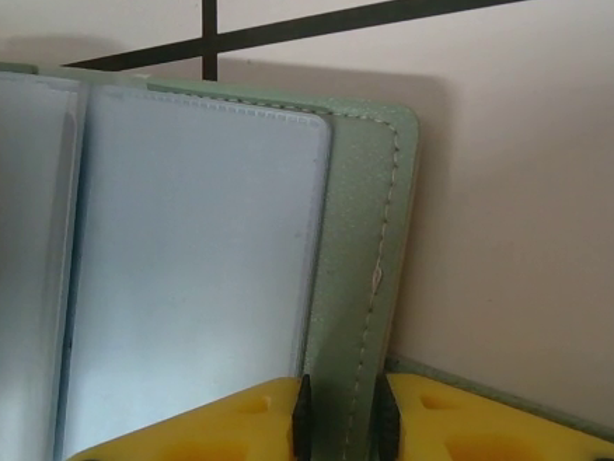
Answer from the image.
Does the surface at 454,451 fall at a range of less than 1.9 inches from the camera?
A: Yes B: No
B
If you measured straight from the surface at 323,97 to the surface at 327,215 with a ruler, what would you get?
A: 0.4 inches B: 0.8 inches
B
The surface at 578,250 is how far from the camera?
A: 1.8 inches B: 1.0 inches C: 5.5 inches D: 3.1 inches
D
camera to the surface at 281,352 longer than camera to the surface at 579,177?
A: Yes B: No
A
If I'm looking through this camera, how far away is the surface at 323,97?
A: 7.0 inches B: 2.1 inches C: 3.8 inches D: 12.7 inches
C
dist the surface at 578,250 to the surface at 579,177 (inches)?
0.4 inches
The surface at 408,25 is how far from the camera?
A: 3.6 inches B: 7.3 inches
A
